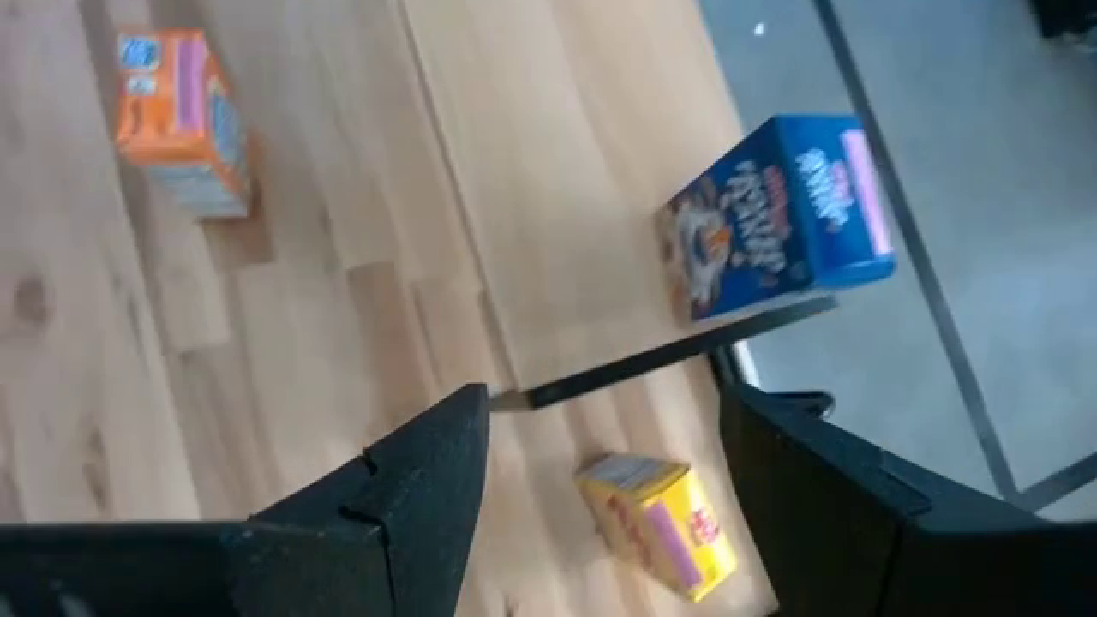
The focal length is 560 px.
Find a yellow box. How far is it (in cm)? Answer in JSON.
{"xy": [645, 497], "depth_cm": 33.6}
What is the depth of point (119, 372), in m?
0.376
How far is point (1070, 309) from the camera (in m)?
1.866
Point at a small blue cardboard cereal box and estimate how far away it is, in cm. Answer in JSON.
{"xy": [772, 225], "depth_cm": 23.9}
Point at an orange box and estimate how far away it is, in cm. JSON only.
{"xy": [180, 136], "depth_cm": 30.0}
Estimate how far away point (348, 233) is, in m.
0.434
